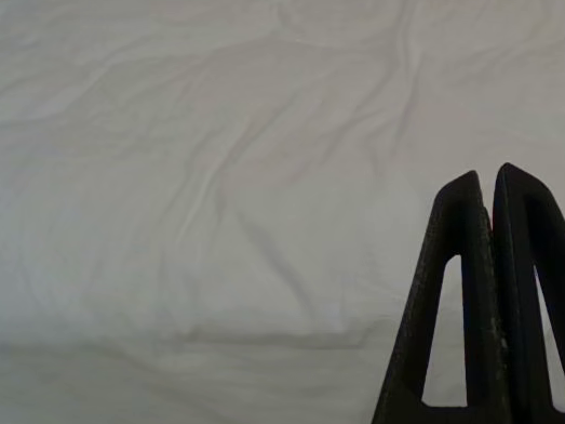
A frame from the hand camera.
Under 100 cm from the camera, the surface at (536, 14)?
Yes.

